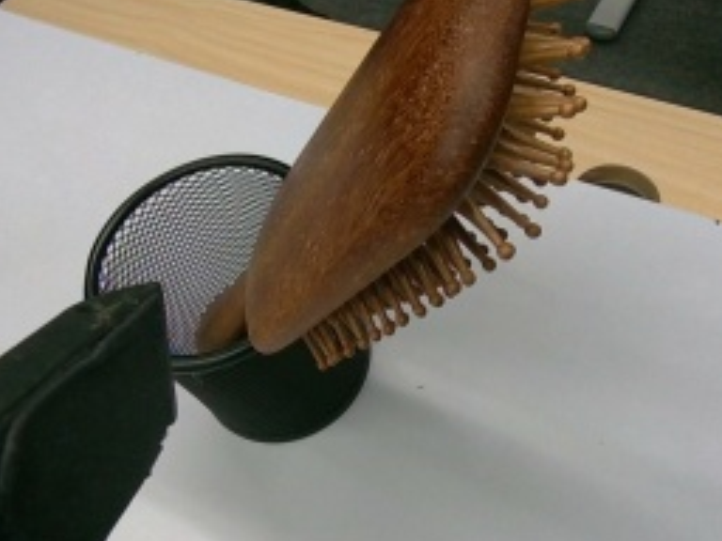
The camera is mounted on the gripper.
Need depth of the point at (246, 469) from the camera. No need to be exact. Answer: Approximately 279 millimetres.
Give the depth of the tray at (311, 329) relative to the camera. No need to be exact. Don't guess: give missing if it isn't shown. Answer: missing
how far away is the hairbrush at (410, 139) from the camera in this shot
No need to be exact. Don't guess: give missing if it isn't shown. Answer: The camera is 101 millimetres from the hairbrush at (410, 139).
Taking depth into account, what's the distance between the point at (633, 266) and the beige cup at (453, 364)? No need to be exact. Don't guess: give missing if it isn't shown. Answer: missing
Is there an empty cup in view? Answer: no
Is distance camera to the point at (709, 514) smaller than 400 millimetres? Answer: yes
